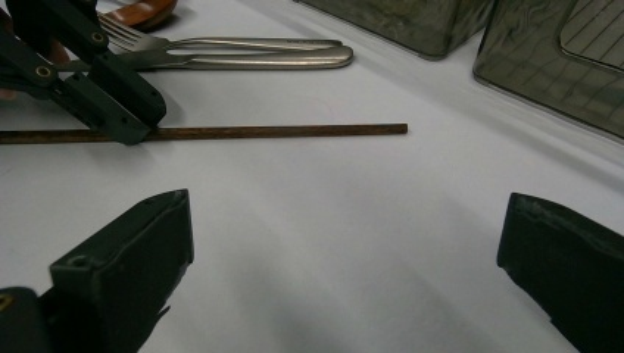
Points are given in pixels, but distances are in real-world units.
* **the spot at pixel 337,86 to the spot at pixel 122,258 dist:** 16 centimetres
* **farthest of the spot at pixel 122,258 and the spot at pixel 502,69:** The spot at pixel 502,69
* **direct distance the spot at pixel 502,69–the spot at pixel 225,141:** 16 centimetres
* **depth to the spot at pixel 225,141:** 18 centimetres
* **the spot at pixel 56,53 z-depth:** 19 centimetres
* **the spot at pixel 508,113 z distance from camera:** 17 centimetres
